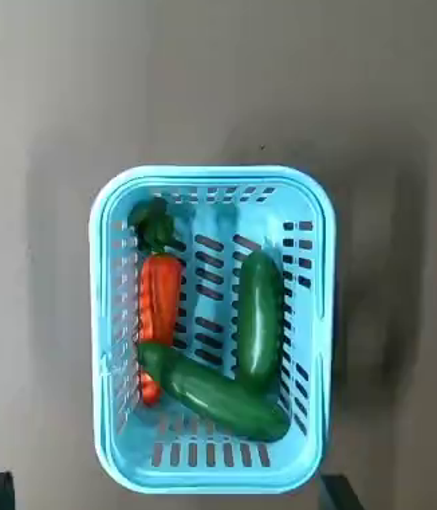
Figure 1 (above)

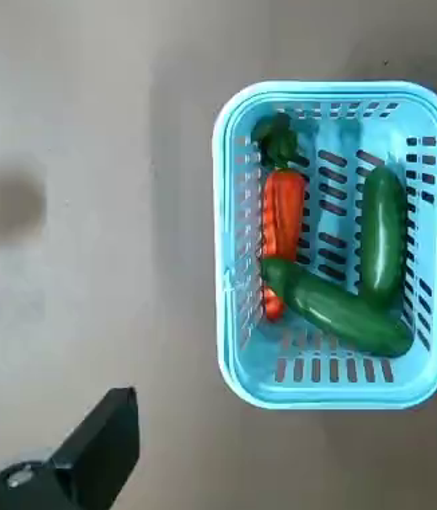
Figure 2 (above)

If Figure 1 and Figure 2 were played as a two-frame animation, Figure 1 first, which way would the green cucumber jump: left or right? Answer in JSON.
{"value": "right"}

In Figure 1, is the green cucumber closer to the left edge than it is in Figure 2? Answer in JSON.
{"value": "yes"}

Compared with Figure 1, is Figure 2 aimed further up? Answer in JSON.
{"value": "no"}

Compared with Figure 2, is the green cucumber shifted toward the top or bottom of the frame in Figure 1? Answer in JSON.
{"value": "bottom"}

